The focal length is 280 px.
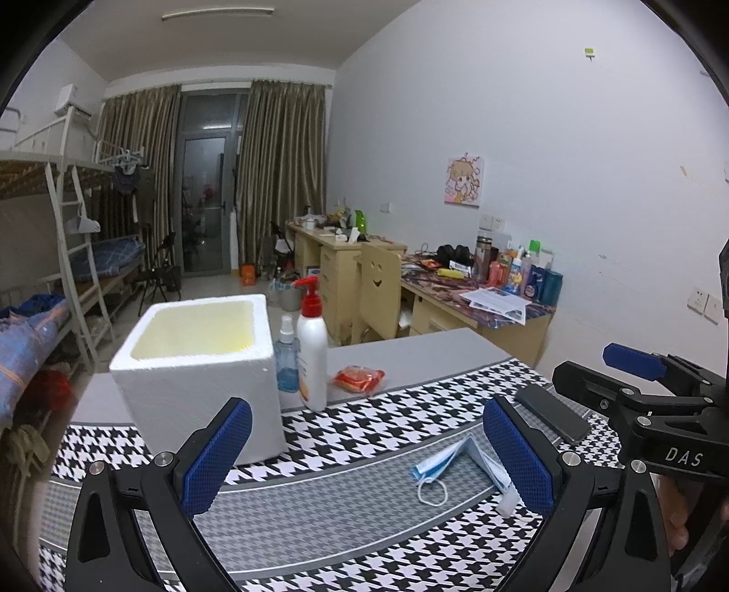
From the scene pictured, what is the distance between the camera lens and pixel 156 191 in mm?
2524

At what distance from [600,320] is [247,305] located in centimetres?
123.3

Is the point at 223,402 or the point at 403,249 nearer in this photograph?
the point at 223,402

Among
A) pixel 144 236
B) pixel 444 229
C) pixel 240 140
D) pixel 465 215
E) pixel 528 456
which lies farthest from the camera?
pixel 240 140

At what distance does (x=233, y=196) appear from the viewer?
321.2cm

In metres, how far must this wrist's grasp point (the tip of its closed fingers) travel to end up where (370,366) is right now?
0.408

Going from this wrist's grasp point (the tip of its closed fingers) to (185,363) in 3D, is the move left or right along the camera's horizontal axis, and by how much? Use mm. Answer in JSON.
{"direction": "left", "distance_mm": 164}

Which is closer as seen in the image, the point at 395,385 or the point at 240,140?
the point at 395,385

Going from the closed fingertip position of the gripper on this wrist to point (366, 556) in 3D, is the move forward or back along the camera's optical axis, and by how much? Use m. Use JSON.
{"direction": "forward", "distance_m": 0.073}

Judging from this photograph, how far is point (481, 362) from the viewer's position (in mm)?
577

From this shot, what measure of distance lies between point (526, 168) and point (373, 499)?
1446mm

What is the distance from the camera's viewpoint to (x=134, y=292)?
95.75 inches

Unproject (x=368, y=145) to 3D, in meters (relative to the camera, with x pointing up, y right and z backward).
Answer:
(1.692, 0.019, -2.404)

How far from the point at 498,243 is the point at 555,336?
1.739 feet

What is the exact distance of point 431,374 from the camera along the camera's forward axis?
20.61 inches

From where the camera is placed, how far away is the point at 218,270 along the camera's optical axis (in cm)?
350.7

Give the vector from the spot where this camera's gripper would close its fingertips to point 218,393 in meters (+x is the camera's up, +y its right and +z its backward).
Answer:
(-0.038, -0.141, -0.105)

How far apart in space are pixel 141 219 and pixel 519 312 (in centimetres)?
363.0

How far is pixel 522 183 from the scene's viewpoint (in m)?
1.108

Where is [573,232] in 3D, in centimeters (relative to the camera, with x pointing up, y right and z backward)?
(36.4, 89.2, -92.8)

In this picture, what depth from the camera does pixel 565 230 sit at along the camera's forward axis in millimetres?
960

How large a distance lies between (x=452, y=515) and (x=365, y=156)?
289.8 centimetres

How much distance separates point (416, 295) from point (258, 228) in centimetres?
295.9

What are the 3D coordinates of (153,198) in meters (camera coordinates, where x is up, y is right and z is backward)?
(1.464, -2.614, -2.482)

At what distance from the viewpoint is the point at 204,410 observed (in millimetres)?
237

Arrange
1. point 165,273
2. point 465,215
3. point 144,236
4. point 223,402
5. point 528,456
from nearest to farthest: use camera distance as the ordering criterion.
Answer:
point 528,456 < point 223,402 < point 465,215 < point 165,273 < point 144,236

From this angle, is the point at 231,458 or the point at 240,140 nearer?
the point at 231,458
